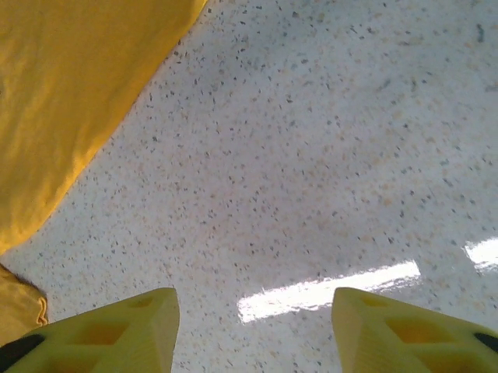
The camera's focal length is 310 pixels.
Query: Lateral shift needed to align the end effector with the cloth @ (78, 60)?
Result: Roughly 12.7 centimetres to the left.
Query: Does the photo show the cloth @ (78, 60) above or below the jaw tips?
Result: The cloth @ (78, 60) appears above the jaw tips in the photo.
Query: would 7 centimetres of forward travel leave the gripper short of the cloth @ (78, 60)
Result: Yes
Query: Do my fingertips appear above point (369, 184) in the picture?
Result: No.
